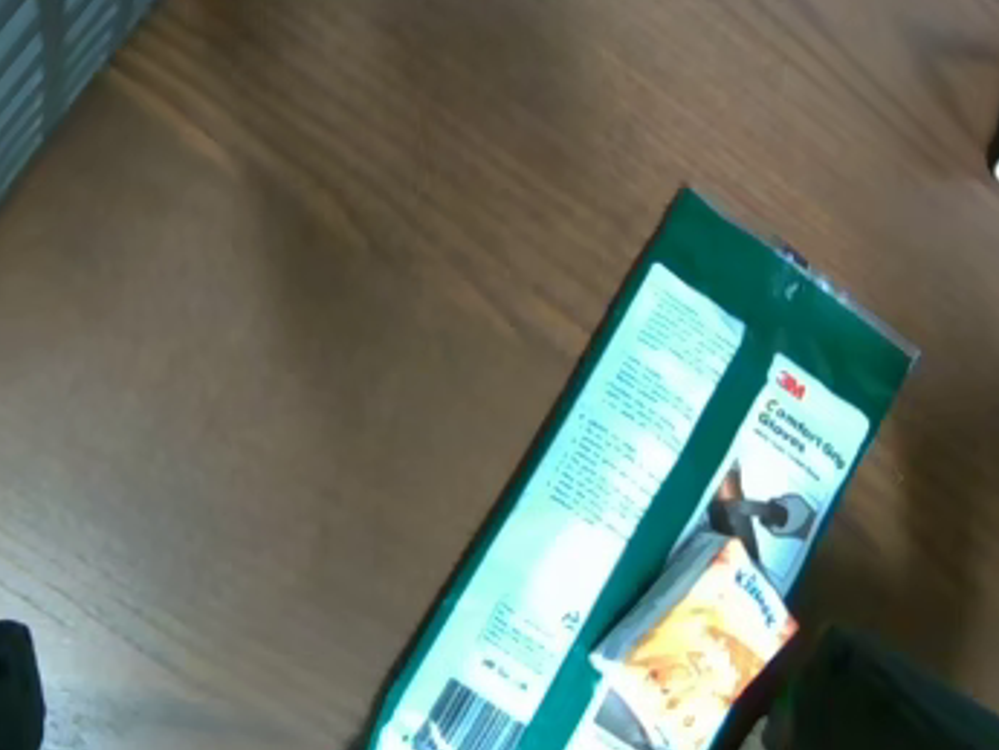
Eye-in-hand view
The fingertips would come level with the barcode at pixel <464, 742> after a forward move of 18.5 cm.
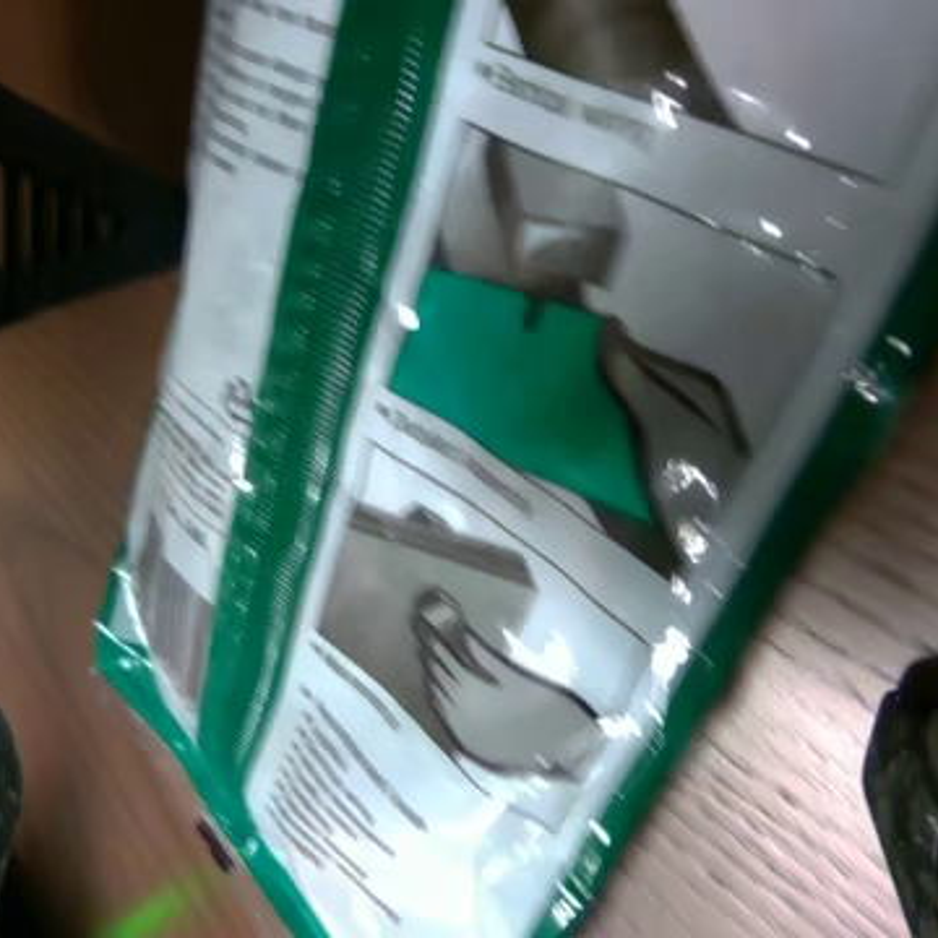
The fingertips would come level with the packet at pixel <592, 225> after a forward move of 2.9 cm.
